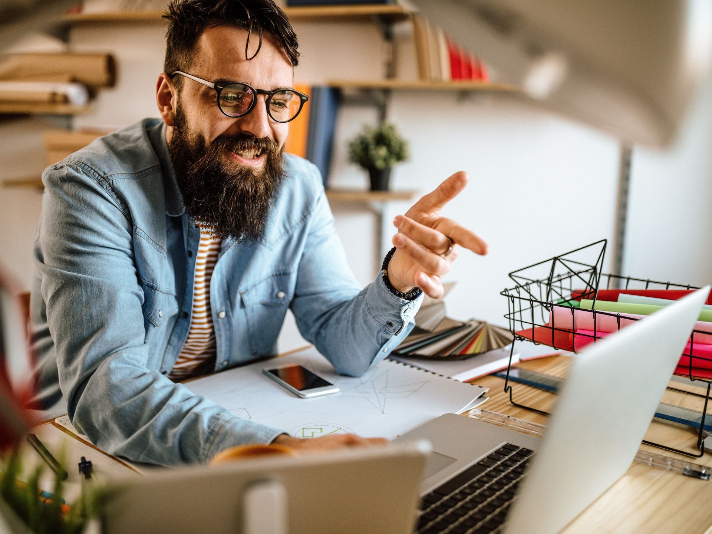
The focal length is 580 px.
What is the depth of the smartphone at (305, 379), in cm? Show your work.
Edge pixels: (262, 370), (338, 391)
Physical size parallel to the image plane ≈ 13.6 cm
Size in pixels = √((338 − 262)² + (391 − 370)²) = 79 px
Distance from the camera = focal length × physical size ÷ size in pixels = 580 × 13.6 ÷ 79 = 99.8 cm
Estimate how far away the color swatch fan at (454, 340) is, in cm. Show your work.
Edge pixels: (406, 337), (513, 337)
Physical size parallel to the image plane ≈ 21.3 cm
Size in pixels = 513 − 406 = 107 px
Distance from the camera = focal length × physical size ÷ size in pixels = 580 × 21.3 ÷ 107 = 115.5 cm
